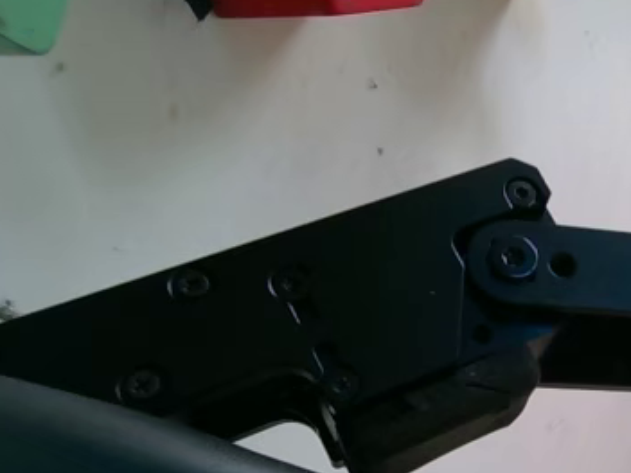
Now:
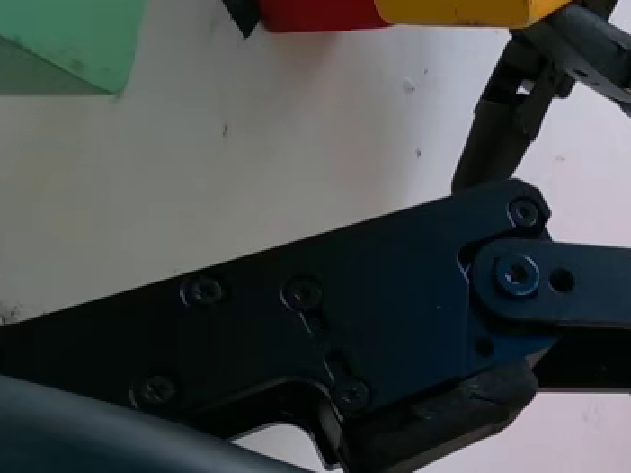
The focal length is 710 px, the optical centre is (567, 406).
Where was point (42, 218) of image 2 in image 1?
out of view
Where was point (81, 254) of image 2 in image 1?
[6, 229]
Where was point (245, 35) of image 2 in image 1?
[198, 18]
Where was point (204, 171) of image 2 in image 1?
[146, 154]
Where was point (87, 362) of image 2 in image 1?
on the gripper
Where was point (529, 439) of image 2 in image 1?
[490, 449]
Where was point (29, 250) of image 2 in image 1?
out of view
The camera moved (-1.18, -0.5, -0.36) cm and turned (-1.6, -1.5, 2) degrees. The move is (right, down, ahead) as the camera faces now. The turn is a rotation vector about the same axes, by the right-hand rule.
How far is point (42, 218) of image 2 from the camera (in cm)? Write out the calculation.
Match in image 1: out of view, so can't triangulate
Depth ≈ 17.1 cm
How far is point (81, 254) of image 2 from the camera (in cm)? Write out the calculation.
Match in image 1: (6, 229)
Lens distortion: too large to triangulate
Depth ≈ 18.1 cm
